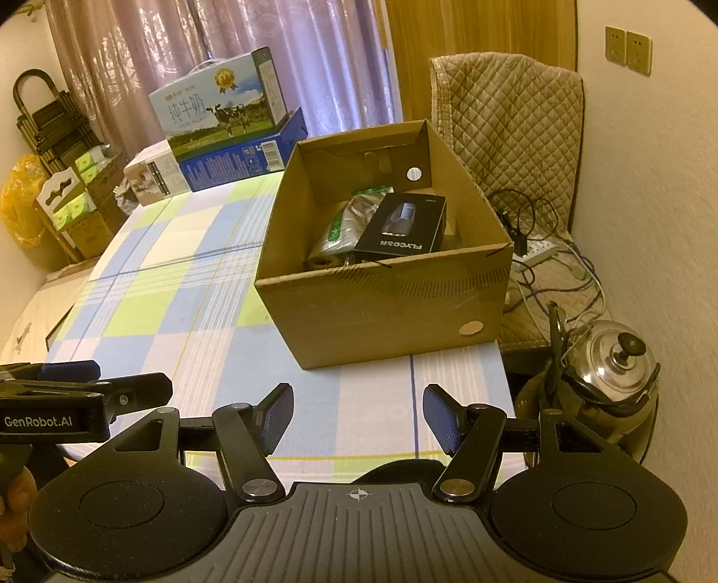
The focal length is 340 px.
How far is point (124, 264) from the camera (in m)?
0.60
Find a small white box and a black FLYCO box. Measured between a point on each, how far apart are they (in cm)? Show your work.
Small white box: at (155, 176), depth ≈ 70.5 cm
Black FLYCO box: at (407, 223), depth ≈ 36.2 cm
Offset in the image plane ≈ 63.1 cm
Depth offset = 70.5 - 36.2 = 34.3 cm
Straight-line distance = √(offset in the image plane² + depth offset²) = √(63.1² + 34.3²) = 71.8 cm
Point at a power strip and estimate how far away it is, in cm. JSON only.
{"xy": [539, 250], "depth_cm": 81.1}
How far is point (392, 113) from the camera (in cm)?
145.4
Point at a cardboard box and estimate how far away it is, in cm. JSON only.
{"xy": [400, 306], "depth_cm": 28.4}
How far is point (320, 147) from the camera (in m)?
0.48
